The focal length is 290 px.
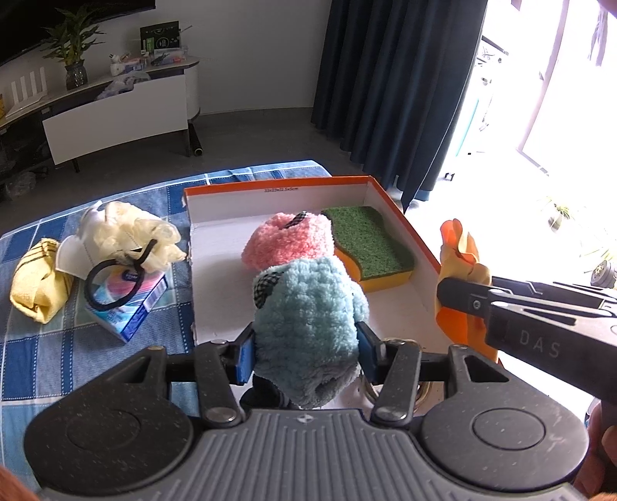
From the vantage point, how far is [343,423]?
5.7 cm

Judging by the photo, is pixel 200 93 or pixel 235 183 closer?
pixel 235 183

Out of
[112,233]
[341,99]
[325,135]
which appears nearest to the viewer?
[112,233]

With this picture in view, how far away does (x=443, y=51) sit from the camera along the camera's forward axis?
2.204 feet

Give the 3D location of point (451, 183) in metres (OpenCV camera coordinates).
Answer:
(0.763, -0.419, 1.341)

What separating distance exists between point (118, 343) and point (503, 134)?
2.50 metres

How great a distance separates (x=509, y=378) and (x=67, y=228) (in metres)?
0.46

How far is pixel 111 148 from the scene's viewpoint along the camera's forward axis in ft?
3.87

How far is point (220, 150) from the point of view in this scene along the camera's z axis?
1.24m

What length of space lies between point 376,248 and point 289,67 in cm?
153.1

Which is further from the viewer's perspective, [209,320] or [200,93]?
[200,93]

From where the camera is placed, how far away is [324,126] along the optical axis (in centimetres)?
146.0

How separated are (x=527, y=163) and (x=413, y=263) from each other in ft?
8.16

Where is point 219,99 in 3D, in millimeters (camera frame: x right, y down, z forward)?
(-485, -905, 1355)

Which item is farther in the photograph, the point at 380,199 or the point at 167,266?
the point at 380,199

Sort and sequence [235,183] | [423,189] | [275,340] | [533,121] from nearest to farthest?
[275,340] → [235,183] → [423,189] → [533,121]

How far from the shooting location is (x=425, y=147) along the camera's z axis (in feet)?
2.92

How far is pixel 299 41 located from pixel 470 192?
123.7 centimetres

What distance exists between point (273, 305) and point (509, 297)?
0.11 meters

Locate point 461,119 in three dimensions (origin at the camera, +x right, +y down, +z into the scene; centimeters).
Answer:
(62.5, -58.1, 93.7)

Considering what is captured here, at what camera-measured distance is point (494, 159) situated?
1.76 meters

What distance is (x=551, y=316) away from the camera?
84 millimetres

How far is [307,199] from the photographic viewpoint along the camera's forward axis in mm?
340
